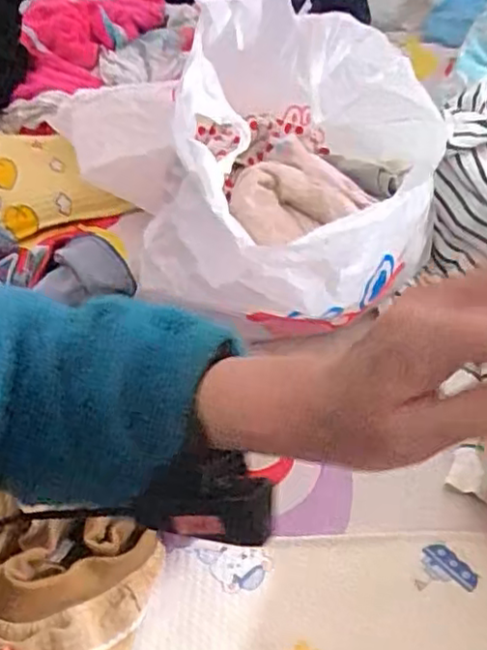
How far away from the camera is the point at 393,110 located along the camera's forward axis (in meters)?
0.614

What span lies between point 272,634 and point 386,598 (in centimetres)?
9.9

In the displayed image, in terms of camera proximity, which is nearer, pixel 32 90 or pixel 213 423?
pixel 213 423

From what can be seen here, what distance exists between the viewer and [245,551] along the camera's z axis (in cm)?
56.1

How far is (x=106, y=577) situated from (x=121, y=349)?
9.97 inches

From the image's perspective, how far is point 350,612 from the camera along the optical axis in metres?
0.520

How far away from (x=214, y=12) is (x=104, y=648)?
24.21 inches

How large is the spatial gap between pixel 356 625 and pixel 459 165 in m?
0.546

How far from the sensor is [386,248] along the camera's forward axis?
1.960 feet

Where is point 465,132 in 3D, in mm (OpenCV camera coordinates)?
(264, -228, 794)

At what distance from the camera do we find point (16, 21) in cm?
121.9

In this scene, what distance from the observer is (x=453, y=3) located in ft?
4.535

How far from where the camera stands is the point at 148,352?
321mm

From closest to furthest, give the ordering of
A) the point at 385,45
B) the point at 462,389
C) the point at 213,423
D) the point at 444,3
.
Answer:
1. the point at 462,389
2. the point at 213,423
3. the point at 385,45
4. the point at 444,3

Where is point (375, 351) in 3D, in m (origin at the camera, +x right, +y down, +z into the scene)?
(0.046, 0.010, 0.229)

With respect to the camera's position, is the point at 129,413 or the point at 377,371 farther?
the point at 129,413

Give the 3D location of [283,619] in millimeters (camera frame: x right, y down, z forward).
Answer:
(33, 239, 517)

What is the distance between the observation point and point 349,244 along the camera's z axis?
21.61 inches

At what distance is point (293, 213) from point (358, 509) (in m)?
0.317

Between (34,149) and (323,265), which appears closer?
(323,265)

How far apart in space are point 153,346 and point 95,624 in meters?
0.294

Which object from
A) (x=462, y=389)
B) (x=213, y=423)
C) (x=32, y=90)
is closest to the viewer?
(x=462, y=389)

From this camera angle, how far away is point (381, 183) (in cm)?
77.8
